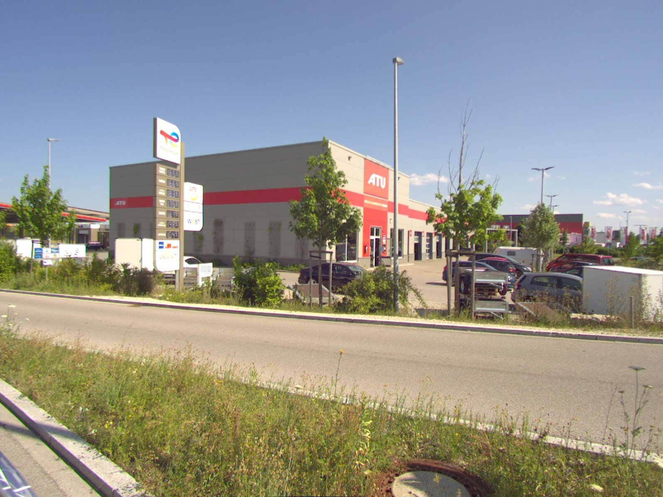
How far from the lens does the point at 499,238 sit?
10.8 meters

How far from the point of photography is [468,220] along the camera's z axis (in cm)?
1162

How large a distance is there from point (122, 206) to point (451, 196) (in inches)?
1467

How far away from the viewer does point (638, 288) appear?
10007 mm

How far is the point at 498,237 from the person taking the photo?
10838 mm

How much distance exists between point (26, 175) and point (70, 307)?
1122 centimetres

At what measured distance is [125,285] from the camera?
608 inches

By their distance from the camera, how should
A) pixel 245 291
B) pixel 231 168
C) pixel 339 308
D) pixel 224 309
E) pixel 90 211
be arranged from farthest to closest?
pixel 90 211, pixel 231 168, pixel 245 291, pixel 339 308, pixel 224 309

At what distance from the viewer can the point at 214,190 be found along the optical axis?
3373cm

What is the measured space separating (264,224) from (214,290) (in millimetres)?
15961

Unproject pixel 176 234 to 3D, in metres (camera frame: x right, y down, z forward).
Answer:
(-5.90, -0.54, 15.56)

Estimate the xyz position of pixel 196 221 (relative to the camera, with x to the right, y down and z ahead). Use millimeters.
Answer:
(-5547, -1082, 16767)

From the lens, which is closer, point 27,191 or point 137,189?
point 27,191

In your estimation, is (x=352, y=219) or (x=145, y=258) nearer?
(x=352, y=219)

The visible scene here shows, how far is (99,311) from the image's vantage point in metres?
11.0

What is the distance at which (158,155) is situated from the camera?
1440 cm

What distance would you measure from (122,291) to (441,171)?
468 inches

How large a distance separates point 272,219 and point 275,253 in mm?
2451

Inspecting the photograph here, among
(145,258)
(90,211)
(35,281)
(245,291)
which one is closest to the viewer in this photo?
(245,291)

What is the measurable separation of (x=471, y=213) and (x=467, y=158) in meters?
1.59

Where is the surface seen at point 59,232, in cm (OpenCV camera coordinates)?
(-1344, -78, 1997)

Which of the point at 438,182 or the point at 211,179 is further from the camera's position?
the point at 211,179

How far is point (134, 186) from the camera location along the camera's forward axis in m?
38.7
